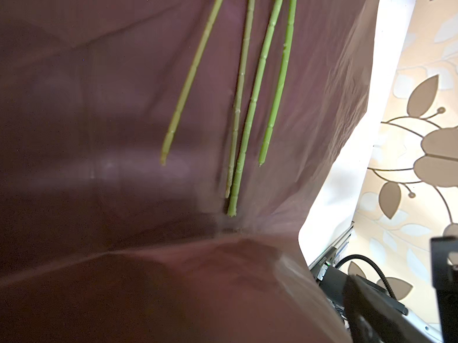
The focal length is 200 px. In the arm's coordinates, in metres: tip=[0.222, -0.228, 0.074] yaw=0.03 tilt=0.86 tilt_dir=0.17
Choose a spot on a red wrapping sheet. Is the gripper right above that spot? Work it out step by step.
Red wrapping sheet: pixel (111, 258)
Spot straight below the gripper: (173, 232)
Offset right in the picture ≈ -0.037 m
Offset up in the picture ≈ 0.004 m
Picture right, in the arm's axes = (cos(yaw), sin(yaw)) = (cos(0.03), sin(0.03)) = (1.000, 0.030)
Picture up, in the arm's axes = (-sin(yaw), cos(yaw)) = (-0.030, 1.000)
Move = offset right · picture right + offset up · picture up = -0.037 · (1.000, 0.030) + 0.004 · (-0.030, 1.000) = (-0.037, 0.003) m
New position = tip + move = (0.222, -0.228) + (-0.037, 0.003) = (0.185, -0.225) m
Length of the move = √((-0.037)² + 0.003²) = 0.037 m
Lined up (within 0.02 m)? 0.037 ≥ 0.02, so no
